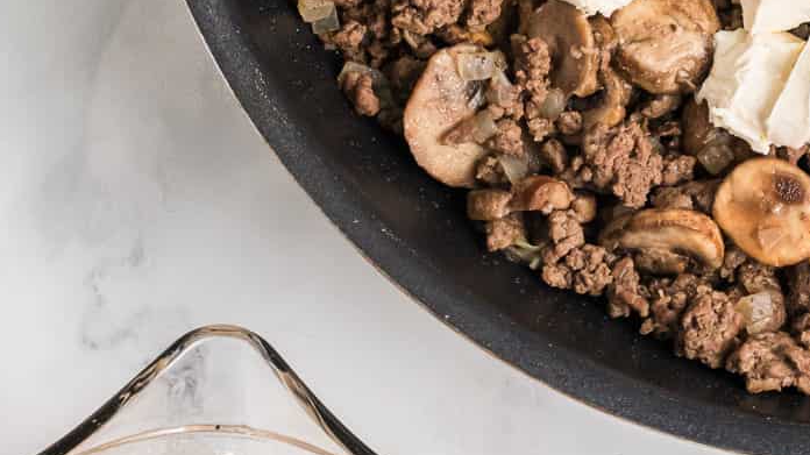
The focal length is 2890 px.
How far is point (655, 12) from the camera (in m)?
0.652
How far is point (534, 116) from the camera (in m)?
0.656
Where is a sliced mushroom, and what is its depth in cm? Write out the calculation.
Position in the image: (452, 114)
Edge pixels: (443, 179), (460, 43)
Size in pixels = sqrt((460 - 443)^2 + (179 - 43)^2) = 137 px
Physical size: about 3.1 cm
Distance = focal length * physical size / size in pixels = 2890 * 3.1 / 137 = 65.4 cm
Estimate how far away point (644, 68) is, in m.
0.653
